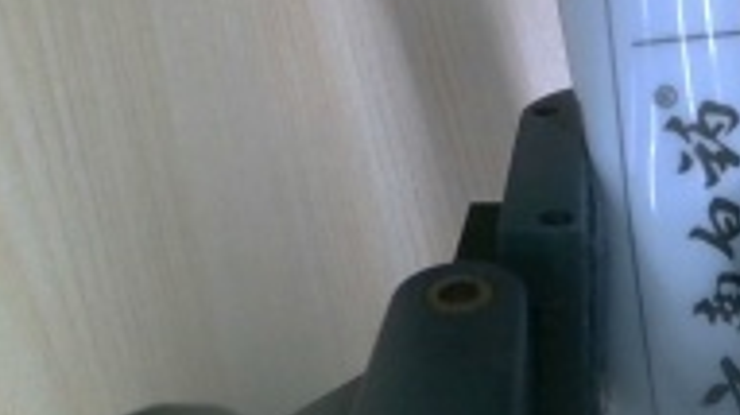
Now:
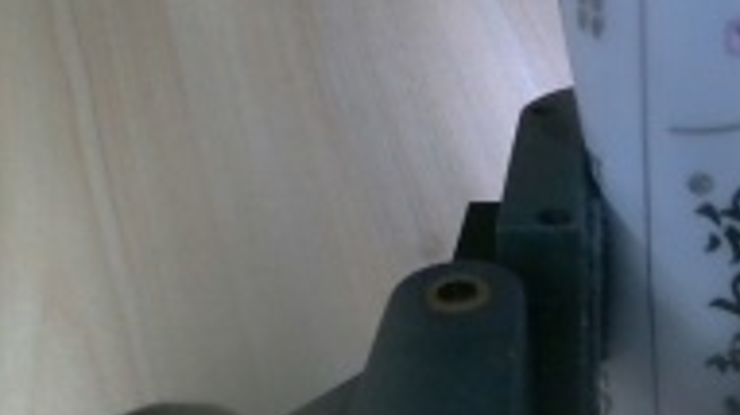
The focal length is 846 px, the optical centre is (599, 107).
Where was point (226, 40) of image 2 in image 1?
out of view
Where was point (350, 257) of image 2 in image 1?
out of view
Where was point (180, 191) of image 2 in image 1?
out of view
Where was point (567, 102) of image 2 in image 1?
on the gripper
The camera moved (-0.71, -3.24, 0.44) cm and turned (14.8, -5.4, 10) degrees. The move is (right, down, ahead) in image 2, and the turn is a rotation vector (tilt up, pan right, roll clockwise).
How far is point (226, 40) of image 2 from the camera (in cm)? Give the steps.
Same point in image 1: out of view, so can't triangulate
Depth ~ 21.9 cm
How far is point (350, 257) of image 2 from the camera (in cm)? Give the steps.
Same point in image 1: out of view, so can't triangulate
Depth ~ 18.9 cm
